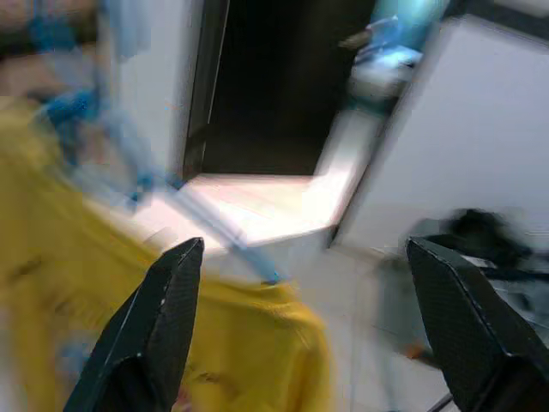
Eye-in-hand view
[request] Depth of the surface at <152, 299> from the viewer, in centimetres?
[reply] 7.9 cm.
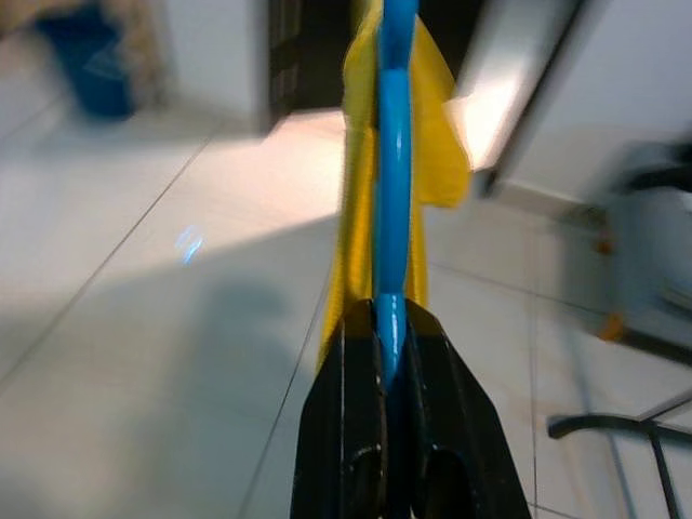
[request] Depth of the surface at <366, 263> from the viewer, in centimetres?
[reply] 10.7 cm.
